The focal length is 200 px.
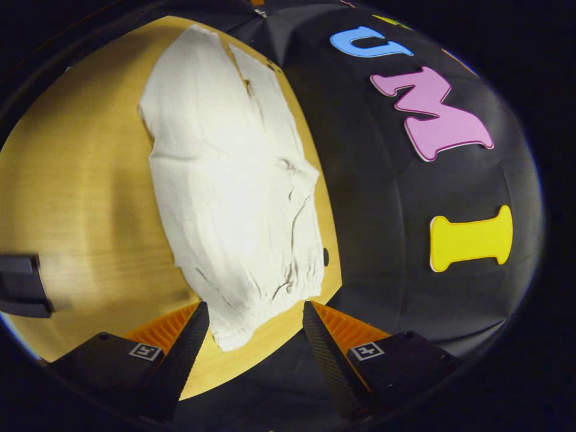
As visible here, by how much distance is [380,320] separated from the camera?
1.594 feet

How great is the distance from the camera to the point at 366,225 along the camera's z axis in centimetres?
57.7

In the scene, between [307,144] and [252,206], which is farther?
[307,144]

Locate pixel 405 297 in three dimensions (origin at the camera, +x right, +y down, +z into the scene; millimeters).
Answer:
(374, 272, 458)

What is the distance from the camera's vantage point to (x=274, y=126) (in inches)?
16.29

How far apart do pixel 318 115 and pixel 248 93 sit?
0.37m

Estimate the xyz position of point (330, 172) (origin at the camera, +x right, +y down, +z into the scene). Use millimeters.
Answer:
(154, -172, 653)

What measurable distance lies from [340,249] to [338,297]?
20.0cm

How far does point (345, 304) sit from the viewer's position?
0.59 meters

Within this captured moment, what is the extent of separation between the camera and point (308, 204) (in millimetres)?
452

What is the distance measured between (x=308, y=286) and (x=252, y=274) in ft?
0.57

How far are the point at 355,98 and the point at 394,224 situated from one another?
0.49 m

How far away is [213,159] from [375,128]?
21.11 inches

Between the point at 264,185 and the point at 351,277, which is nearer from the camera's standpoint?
the point at 264,185

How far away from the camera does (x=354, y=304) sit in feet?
1.87

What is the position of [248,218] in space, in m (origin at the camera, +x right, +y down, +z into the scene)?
(-0.054, 0.004, 0.258)

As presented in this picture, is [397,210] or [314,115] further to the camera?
[314,115]

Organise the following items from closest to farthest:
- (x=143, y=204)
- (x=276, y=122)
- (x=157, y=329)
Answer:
(x=157, y=329) < (x=143, y=204) < (x=276, y=122)

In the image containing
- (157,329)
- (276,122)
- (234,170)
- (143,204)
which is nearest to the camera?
(157,329)

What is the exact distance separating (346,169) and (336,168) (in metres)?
0.04

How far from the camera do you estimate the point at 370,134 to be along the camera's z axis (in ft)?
1.74

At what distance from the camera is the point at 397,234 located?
1.651 feet

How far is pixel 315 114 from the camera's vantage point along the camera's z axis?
645 mm
